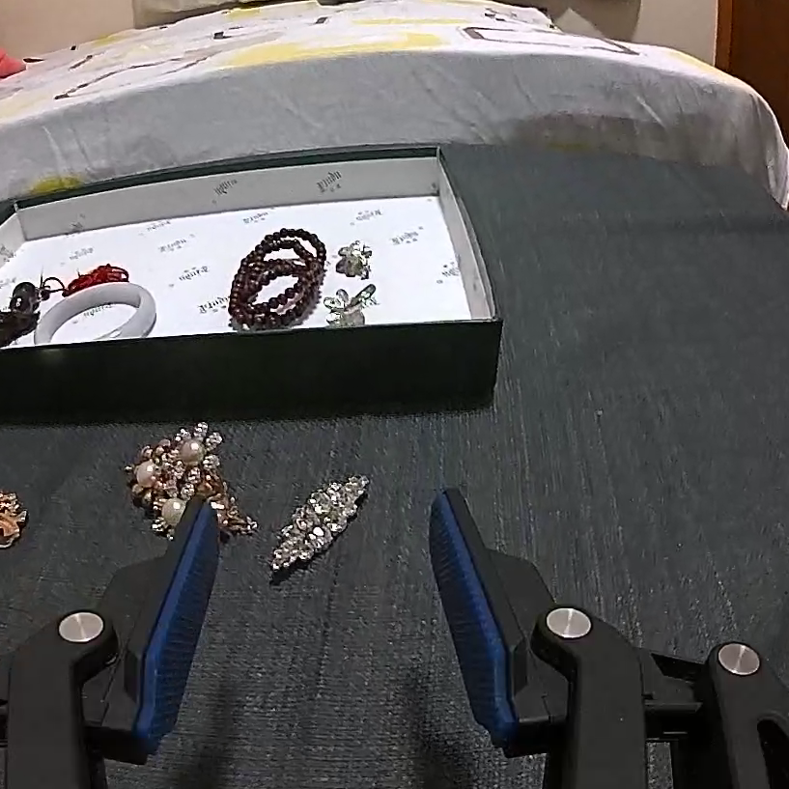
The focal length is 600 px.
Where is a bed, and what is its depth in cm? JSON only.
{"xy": [366, 76], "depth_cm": 53.5}
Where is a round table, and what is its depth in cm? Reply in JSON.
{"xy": [752, 443], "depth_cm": 18.7}
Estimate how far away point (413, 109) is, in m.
0.541
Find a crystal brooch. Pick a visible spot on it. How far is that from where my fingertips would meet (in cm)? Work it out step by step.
Where the fingertips would meet: at (330, 530), depth ≈ 12.9 cm
Crystal brooch: at (323, 535), depth ≈ 18.1 cm
Ahead = object depth - fingertip depth = 18.1 - 12.9 = 5.2 cm
Right of the fingertips ≈ -0.2 cm
Down from the fingertips ≈ 1.6 cm
Distance = √(ahead² + right² + down²) = √(5.2² + (-0.2)² + 1.6²) = 5.4 cm
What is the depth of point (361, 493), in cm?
19.3
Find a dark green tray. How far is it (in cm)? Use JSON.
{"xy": [183, 385], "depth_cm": 23.4}
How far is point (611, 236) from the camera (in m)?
0.327
